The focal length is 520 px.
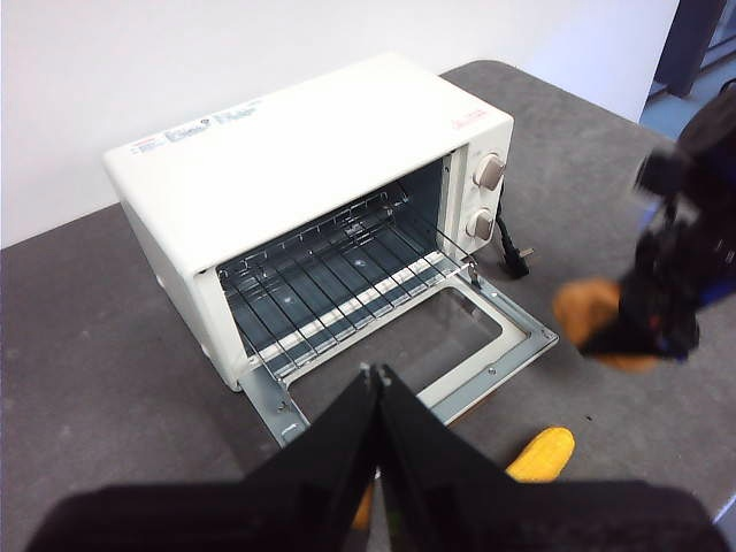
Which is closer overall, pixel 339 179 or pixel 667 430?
pixel 339 179

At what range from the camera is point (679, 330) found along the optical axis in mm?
423

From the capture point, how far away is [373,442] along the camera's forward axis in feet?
0.361

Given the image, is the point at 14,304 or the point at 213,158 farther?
the point at 14,304

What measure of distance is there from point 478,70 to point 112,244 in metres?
0.787

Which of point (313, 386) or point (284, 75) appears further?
point (284, 75)

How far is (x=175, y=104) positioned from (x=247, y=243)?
0.455 meters

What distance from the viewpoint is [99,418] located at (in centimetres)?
54.6

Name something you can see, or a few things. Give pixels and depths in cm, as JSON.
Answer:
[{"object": "oven door", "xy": [460, 346], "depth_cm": 60.0}, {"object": "potato", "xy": [589, 316], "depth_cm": 48.1}]

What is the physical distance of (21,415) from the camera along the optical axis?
550 millimetres

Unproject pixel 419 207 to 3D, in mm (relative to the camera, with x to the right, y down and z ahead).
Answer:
(52, -84, 634)

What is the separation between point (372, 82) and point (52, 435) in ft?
1.672

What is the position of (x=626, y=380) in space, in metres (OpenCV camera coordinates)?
(0.269, 0.111, 0.565)

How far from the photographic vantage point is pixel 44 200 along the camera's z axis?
731 mm

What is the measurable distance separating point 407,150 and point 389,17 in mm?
528

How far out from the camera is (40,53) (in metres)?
0.627

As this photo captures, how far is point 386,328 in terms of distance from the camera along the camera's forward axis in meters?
0.622

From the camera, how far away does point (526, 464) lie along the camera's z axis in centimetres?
46.4
